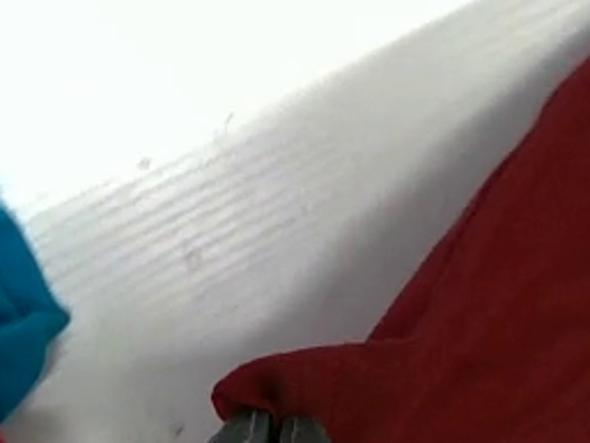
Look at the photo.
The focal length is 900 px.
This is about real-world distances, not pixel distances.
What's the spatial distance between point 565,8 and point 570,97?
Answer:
around 2.8 cm
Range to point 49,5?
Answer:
around 24.4 cm
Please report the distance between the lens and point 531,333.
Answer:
around 26.5 cm
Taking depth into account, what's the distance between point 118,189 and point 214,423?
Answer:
around 6.9 cm
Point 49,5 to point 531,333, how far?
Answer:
around 16.3 cm
